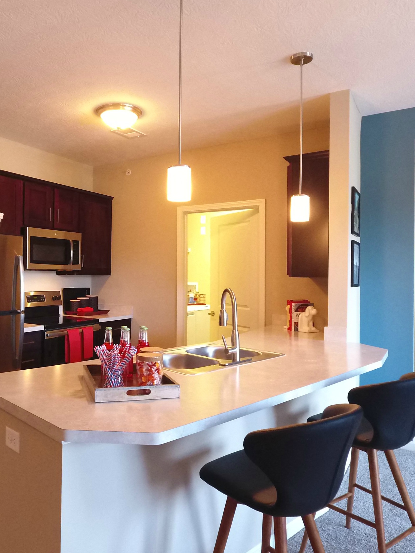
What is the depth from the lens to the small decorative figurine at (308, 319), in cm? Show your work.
Edge pixels: (309, 306), (308, 332)
Real span across the view ≈ 22.0 cm
Span in pixels = √((309 - 308)² + (332 - 306)²) = 26 px
Focal length ≈ 430 px
Distance from the camera = focal length · real span / span in pixels = 430 · 22.0 / 26 = 363.8 cm
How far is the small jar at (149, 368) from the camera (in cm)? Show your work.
Edge pixels: (149, 351), (149, 385)
Real span across the view ≈ 12.9 cm
Span in pixels = 385 - 351 = 34 px
Distance from the camera = focal length · real span / span in pixels = 430 · 12.9 / 34 = 163.1 cm
